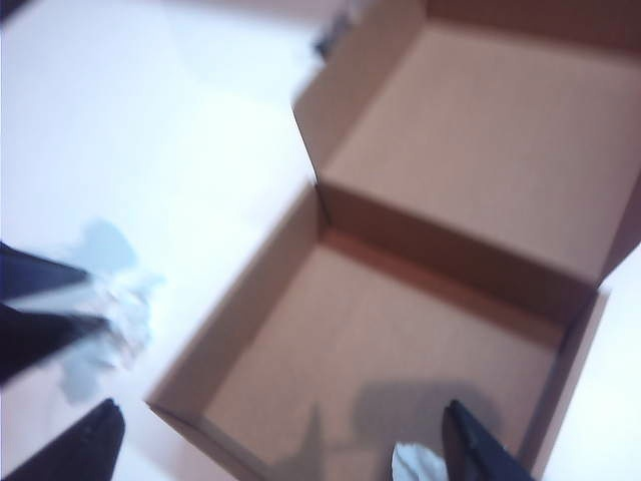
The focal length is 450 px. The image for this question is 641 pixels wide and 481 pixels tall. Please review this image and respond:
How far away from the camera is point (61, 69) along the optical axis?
1.984 feet

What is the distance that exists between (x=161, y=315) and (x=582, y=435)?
0.31 metres

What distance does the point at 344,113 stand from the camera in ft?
1.11

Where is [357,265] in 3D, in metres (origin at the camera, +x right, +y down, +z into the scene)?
(0.024, 0.021, 0.359)

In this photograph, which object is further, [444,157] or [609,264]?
[444,157]

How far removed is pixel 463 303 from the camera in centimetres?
32.5

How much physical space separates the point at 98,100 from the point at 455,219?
0.47 m

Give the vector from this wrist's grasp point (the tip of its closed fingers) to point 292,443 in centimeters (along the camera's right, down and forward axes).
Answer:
(-1.3, 9.7, 20.5)

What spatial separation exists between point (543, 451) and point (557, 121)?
21.2cm

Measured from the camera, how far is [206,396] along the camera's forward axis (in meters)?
0.32

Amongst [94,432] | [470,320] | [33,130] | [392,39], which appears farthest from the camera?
[33,130]

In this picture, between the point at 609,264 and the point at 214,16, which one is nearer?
the point at 609,264

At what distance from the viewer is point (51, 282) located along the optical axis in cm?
34.5

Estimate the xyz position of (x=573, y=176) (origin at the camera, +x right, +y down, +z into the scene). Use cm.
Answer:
(15.7, -3.9, 29.0)

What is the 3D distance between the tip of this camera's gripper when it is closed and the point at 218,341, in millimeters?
223

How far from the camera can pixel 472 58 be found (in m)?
0.36

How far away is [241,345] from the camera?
335mm

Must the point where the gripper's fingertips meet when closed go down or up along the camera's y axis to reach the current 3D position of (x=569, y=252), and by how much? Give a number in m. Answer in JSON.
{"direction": "up", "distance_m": 0.030}

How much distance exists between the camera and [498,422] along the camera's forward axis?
28.2 cm

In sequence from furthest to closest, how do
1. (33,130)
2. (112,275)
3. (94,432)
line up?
(33,130) > (112,275) > (94,432)

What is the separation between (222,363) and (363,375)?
99mm

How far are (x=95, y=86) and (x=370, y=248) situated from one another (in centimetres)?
42.6

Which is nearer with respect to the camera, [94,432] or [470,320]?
[94,432]

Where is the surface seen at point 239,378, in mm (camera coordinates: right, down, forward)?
(-63, 101, 332)

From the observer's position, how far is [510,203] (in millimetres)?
290

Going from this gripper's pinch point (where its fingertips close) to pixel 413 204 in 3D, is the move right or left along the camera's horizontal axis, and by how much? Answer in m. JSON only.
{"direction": "right", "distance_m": 0.067}

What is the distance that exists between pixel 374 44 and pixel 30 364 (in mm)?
317
